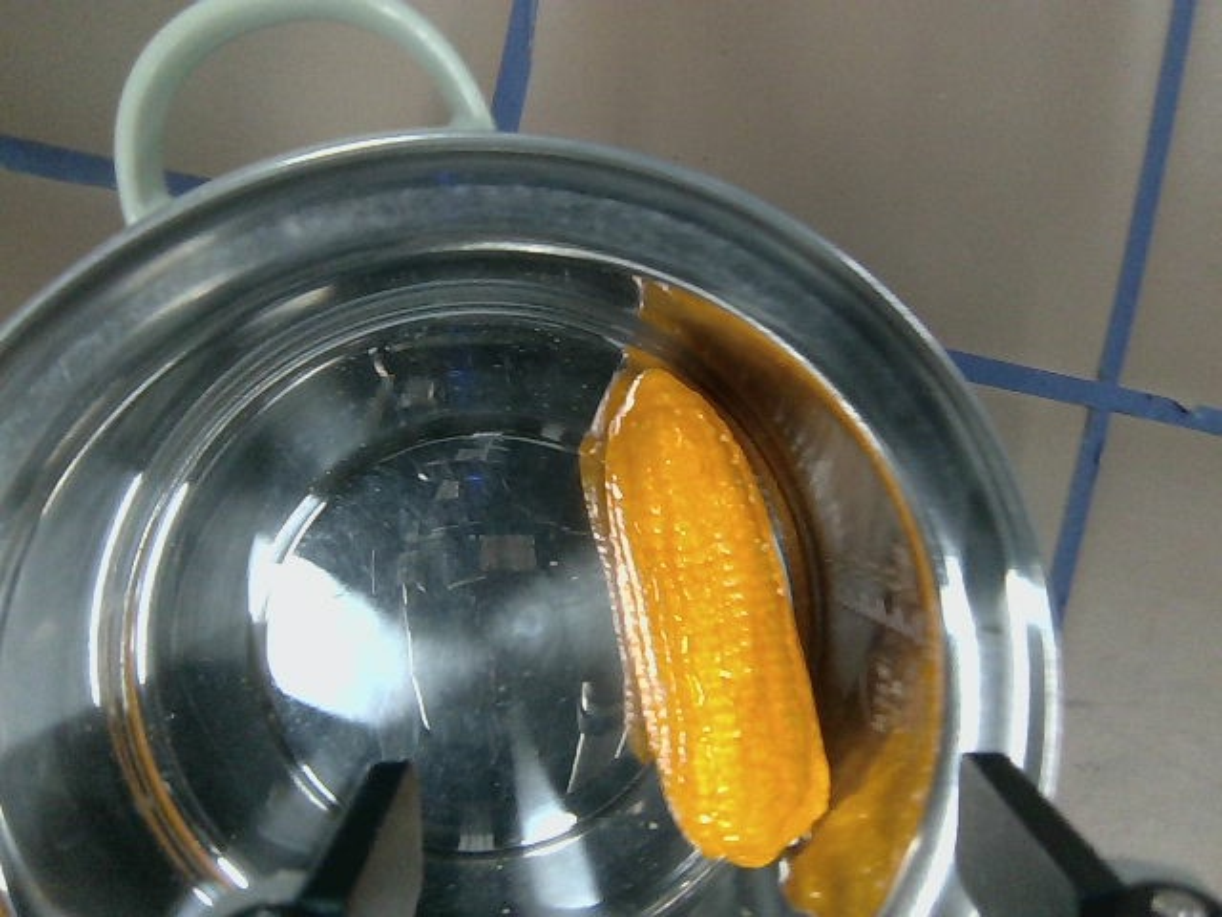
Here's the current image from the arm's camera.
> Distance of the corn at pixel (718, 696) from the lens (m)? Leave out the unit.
0.226
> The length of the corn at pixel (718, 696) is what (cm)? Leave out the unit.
13.4
